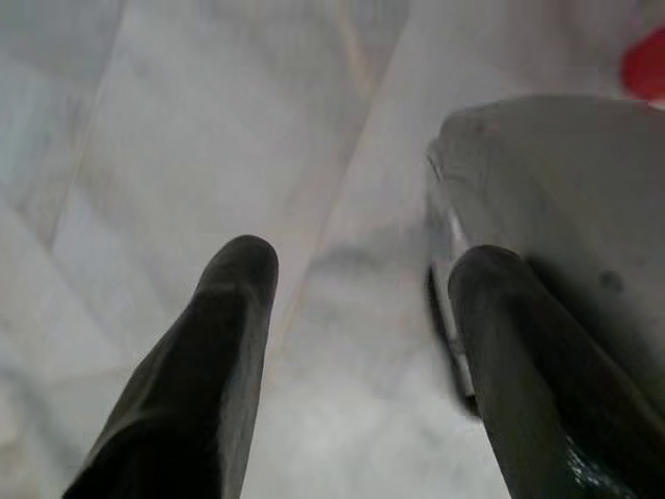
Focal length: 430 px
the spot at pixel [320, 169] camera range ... 21 inches
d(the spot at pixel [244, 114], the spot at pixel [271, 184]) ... 4 inches
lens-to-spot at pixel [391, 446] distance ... 22 inches
